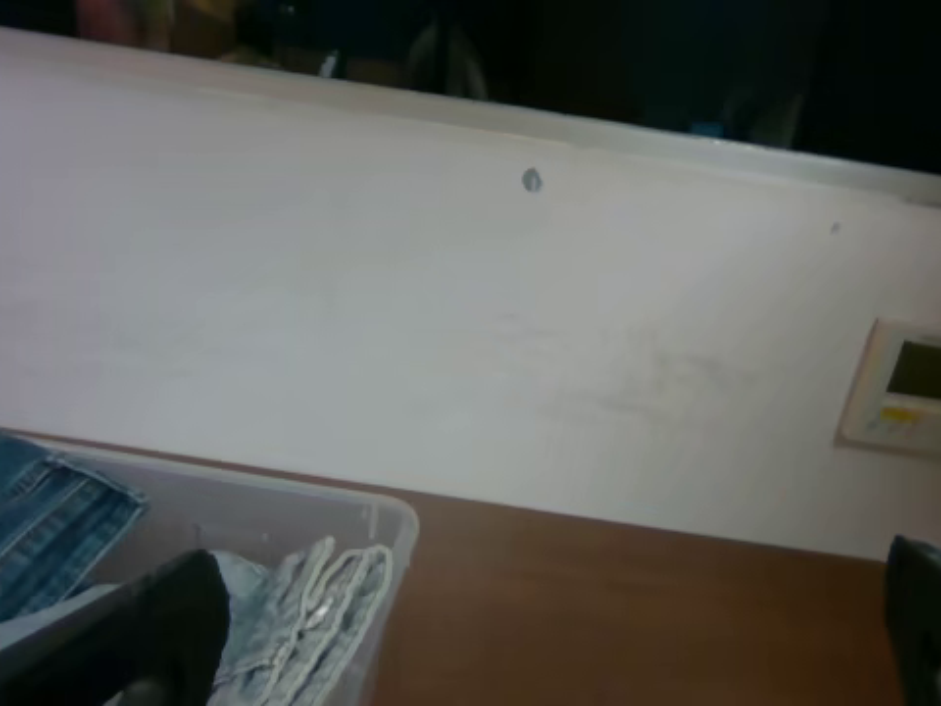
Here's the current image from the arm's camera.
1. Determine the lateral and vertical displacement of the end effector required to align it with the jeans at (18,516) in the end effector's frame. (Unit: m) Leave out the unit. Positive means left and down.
(0.288, 0.160)
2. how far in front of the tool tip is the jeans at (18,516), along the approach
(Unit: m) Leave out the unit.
0.209
